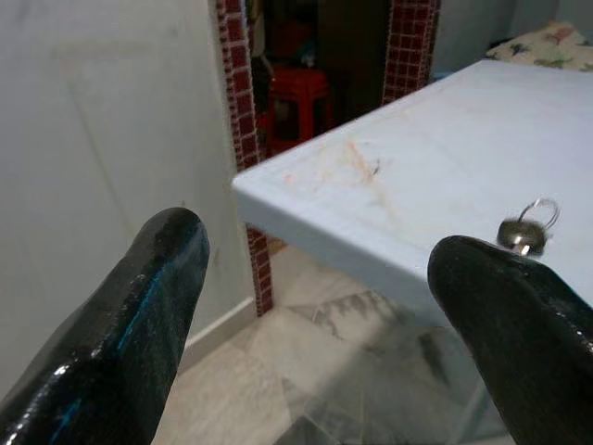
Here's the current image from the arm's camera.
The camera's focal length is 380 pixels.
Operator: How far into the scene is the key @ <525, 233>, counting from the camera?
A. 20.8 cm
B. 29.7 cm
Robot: B.
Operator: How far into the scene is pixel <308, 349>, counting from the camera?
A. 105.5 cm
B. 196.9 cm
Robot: A.
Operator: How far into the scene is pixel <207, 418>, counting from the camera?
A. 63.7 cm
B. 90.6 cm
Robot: B.
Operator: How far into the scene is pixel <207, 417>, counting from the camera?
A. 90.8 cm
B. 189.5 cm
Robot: A.
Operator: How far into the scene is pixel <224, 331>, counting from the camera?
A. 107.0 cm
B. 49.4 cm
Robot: A.
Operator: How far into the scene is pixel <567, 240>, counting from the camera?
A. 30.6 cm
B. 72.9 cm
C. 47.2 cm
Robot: A.
